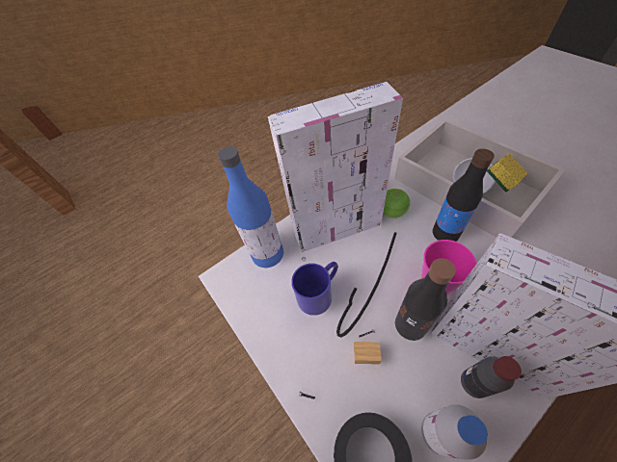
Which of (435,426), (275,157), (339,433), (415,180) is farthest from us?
(275,157)

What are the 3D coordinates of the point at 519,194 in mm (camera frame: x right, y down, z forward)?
(512, -88, 732)

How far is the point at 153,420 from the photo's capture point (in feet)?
4.384

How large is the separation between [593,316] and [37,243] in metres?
2.687

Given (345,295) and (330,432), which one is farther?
(345,295)

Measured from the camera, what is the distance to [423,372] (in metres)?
0.532

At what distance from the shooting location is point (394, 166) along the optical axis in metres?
0.831

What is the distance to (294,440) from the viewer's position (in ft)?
4.087

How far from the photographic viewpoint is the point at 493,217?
2.121 ft

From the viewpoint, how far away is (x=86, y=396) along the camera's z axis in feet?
4.659

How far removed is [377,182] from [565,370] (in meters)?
0.399

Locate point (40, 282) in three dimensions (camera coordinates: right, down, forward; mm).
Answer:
(-1616, 310, 1814)

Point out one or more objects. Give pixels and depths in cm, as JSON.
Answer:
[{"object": "block", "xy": [367, 352], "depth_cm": 53.5}, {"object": "mug", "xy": [312, 286], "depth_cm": 64.3}, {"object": "sponge", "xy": [507, 172], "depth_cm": 64.5}]

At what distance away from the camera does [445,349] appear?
551 millimetres

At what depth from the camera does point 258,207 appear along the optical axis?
0.533m

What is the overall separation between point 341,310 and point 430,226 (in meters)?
0.294

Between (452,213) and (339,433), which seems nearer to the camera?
(339,433)

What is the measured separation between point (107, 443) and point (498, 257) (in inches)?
66.78
